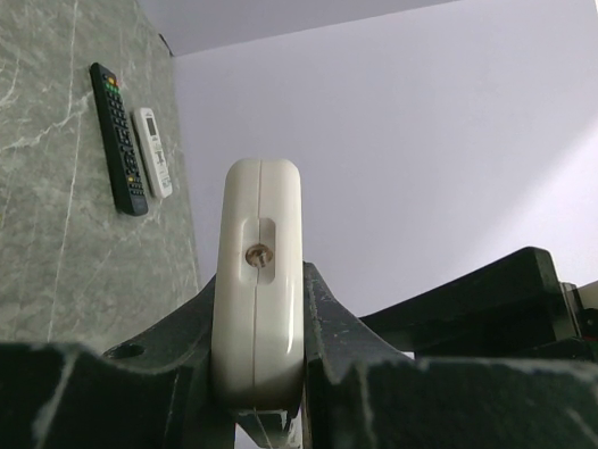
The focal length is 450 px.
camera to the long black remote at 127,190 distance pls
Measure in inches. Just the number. 20
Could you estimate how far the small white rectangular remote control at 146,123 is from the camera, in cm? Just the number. 63
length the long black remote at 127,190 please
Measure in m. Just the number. 0.18
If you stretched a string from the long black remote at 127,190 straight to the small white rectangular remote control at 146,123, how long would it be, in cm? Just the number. 15
